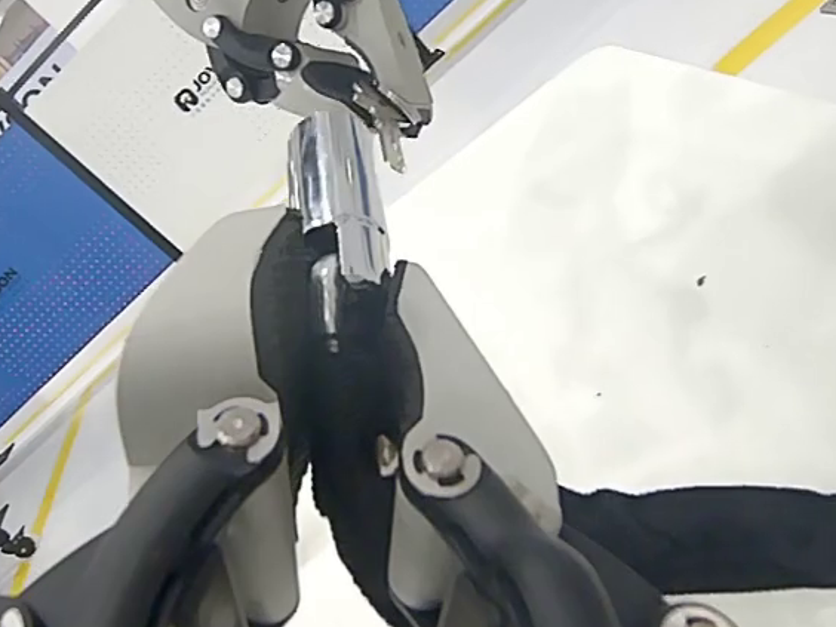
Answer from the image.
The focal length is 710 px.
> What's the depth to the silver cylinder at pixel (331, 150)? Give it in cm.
It's about 13.2 centimeters away.
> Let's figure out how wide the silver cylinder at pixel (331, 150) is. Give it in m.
I'd say 0.016 meters.
